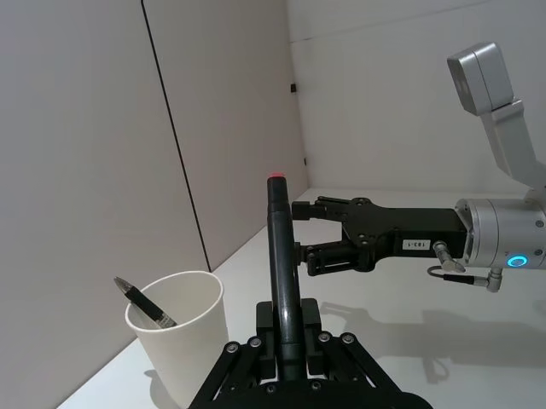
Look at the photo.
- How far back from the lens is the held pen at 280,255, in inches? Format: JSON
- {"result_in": 7.0}
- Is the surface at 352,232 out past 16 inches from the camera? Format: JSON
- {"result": false}
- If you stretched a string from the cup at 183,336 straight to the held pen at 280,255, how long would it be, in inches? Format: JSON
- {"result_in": 5.9}
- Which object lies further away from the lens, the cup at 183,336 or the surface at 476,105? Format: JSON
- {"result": "cup at 183,336"}
